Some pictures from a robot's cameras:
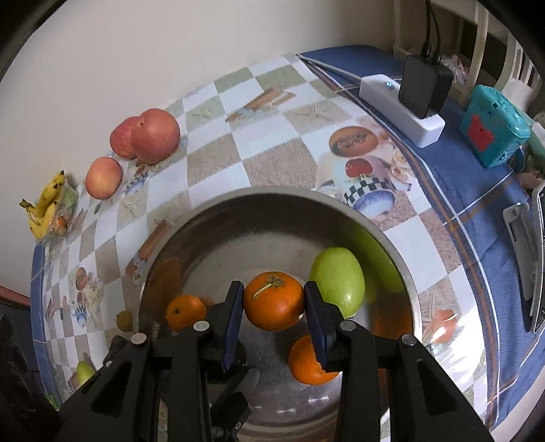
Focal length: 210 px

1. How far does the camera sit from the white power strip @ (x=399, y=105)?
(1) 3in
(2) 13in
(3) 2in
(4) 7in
(4)
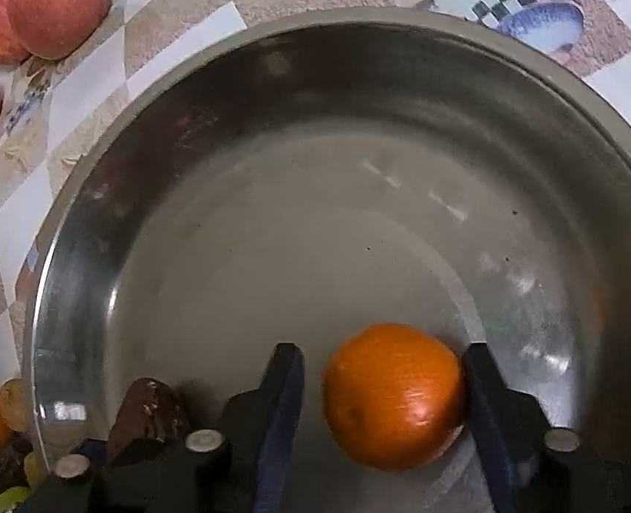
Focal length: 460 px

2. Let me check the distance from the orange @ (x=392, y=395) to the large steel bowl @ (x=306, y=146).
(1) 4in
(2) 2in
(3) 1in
(1)
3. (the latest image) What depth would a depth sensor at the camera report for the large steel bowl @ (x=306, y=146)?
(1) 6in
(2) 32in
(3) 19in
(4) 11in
(1)
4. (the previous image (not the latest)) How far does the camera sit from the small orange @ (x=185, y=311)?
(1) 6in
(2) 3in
(1)
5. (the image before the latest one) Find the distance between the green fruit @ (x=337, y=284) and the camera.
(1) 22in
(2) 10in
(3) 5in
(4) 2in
(3)
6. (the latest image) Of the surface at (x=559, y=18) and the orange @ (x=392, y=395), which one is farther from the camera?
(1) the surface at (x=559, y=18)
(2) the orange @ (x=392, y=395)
(1)
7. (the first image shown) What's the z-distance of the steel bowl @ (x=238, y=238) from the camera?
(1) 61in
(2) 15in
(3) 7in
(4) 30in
(3)
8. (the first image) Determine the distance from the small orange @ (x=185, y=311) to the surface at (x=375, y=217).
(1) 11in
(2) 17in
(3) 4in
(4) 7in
(4)
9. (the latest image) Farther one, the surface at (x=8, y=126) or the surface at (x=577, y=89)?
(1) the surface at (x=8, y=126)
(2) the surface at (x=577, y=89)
(1)
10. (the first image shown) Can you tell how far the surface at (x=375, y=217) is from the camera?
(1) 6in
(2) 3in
(1)
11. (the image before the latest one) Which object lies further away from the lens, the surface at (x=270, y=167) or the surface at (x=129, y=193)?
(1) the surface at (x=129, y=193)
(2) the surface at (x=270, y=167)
(1)
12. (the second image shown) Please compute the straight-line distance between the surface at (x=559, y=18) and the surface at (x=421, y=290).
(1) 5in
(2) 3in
(1)
